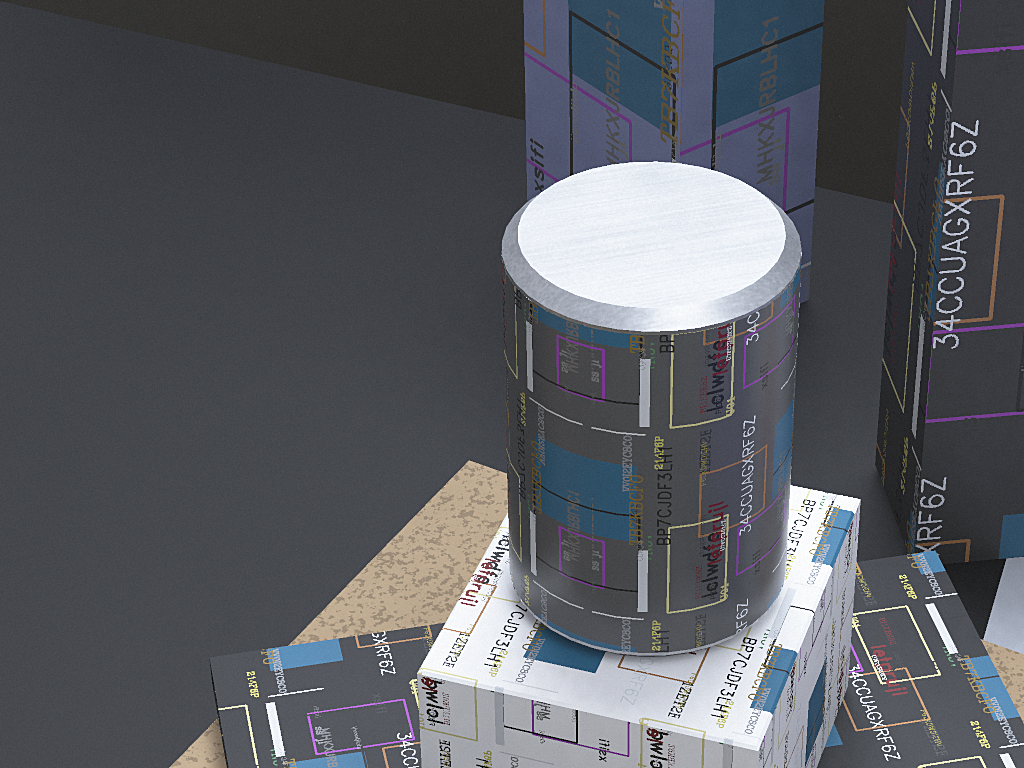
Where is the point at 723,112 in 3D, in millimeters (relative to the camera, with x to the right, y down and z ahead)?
(78, -100, 1039)

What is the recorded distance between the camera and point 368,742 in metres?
0.813

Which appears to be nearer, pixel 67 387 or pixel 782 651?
pixel 782 651

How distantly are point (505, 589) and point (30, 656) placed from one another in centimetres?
26.2

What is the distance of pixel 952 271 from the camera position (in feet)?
2.997

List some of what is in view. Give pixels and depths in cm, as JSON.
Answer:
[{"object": "can", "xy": [649, 405], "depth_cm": 68.1}]

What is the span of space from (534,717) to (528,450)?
0.071 m

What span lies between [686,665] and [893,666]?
0.124 m

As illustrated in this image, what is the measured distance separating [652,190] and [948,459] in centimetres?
28.2

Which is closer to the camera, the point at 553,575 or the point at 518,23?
the point at 553,575

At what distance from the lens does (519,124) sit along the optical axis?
1237mm

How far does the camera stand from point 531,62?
43.13 inches

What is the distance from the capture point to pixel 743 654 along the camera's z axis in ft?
2.409

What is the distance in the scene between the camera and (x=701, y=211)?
70.3 centimetres

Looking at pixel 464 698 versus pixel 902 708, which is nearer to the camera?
pixel 464 698

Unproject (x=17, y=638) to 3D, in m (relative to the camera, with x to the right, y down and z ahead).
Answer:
(-0.169, 0.087, 0.967)

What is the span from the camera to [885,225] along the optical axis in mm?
1166

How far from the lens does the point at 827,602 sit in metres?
0.765
